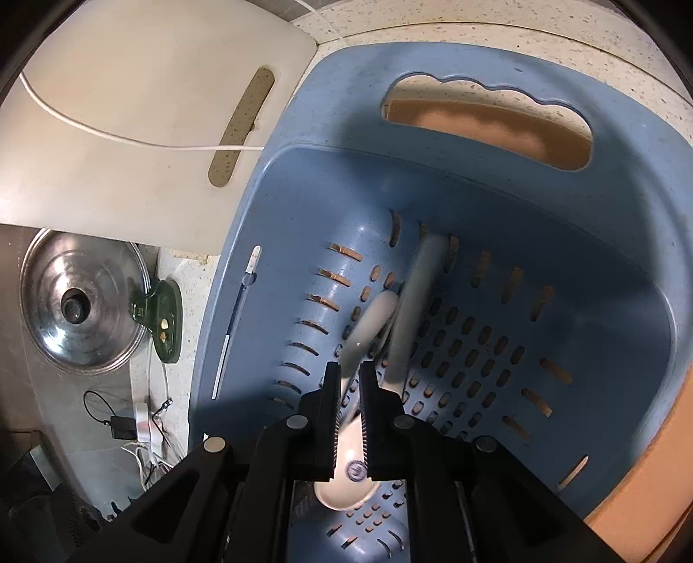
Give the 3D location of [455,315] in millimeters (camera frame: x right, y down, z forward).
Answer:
(55, 9, 128)

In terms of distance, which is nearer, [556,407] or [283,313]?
[556,407]

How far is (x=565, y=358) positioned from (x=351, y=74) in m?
0.155

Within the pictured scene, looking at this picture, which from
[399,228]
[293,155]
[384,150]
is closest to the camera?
[384,150]

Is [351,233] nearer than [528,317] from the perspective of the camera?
No

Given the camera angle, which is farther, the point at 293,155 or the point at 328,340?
the point at 328,340

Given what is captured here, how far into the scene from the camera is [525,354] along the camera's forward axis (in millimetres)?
106

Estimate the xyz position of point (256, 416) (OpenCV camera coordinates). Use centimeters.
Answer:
(-7.0, 9.1, 18.4)

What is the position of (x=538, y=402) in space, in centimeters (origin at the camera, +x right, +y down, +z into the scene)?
(9.3, 5.0, 9.9)

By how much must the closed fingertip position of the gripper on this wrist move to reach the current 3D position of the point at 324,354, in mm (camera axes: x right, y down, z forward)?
(-16, 0, 44)

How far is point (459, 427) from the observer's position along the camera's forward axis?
0.122m

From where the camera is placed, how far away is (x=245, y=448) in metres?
0.069

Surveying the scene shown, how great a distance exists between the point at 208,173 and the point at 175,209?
0.045 meters

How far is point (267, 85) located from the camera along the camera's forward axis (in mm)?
199

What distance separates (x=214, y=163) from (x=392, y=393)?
0.242 metres

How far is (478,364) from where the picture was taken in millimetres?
120

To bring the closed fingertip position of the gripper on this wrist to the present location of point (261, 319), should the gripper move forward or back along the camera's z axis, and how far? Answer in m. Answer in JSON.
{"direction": "forward", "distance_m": 0.024}

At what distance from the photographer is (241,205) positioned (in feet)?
0.390

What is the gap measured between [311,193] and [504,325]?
0.115 metres

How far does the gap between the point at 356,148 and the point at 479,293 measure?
0.088m

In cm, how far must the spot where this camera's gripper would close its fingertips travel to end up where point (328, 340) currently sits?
4.5

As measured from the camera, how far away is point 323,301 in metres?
0.169

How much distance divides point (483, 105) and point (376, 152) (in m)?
0.116

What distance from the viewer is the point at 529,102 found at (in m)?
0.103

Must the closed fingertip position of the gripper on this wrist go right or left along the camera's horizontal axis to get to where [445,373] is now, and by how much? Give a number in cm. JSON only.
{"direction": "right", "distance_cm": 5.0}

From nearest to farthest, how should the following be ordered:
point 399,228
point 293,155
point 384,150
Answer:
point 384,150
point 293,155
point 399,228

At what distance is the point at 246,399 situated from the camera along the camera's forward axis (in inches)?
6.74
